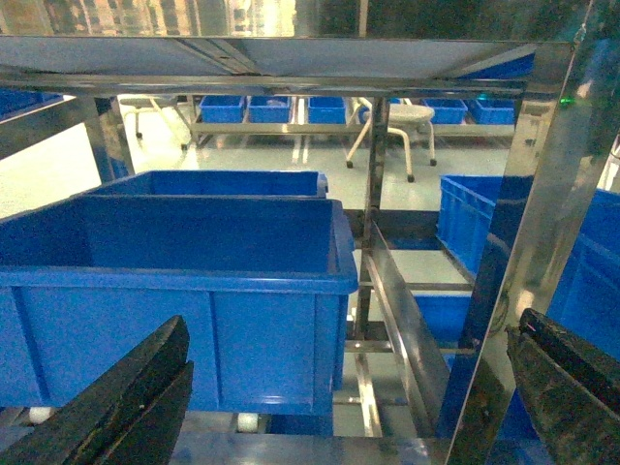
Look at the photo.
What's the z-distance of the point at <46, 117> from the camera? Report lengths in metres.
0.821 m.

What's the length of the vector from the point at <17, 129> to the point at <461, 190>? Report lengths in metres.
0.917 m.

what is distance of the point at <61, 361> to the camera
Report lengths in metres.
0.406 m.

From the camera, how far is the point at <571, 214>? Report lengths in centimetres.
23.5 cm.

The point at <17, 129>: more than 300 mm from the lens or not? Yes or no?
Yes.

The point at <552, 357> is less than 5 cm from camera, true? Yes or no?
No.

